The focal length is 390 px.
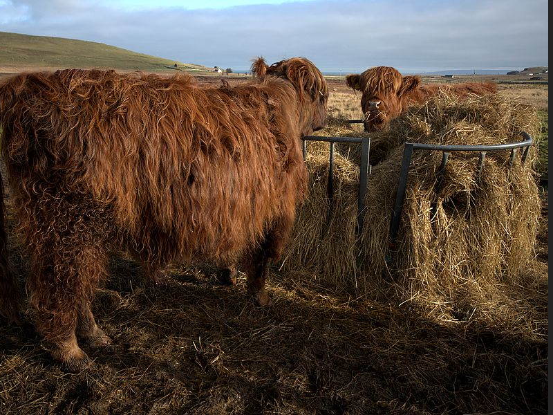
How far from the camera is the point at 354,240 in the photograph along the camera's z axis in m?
3.62

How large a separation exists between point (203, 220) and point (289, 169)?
0.86m

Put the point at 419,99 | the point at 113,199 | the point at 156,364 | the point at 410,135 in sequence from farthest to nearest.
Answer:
the point at 419,99, the point at 410,135, the point at 156,364, the point at 113,199

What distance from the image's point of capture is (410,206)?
130 inches

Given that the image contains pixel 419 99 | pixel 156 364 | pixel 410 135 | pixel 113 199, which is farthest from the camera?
pixel 419 99

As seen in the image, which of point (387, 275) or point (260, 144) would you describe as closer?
point (260, 144)

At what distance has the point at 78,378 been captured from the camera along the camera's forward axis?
245 cm

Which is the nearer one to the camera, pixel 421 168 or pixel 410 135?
pixel 421 168

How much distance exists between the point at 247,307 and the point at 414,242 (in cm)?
151

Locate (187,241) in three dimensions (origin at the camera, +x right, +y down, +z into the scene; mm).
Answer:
(-551, 212, 2438)

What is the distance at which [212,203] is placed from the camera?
240cm

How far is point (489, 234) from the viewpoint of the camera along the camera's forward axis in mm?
3431

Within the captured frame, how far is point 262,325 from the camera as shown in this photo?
310cm

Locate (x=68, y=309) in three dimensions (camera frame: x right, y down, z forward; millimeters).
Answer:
(-1251, 614, 2362)

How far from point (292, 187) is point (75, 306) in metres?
1.67

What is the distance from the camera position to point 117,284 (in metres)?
3.70

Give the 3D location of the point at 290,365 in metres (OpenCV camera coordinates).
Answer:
(0.09, 1.05, 2.62)

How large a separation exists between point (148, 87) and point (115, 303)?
75.6 inches

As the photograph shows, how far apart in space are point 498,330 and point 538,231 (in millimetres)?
2285

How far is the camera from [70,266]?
2246 mm

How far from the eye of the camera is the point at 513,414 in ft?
7.37

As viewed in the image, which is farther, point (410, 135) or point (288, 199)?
point (410, 135)

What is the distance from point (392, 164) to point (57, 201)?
279 cm
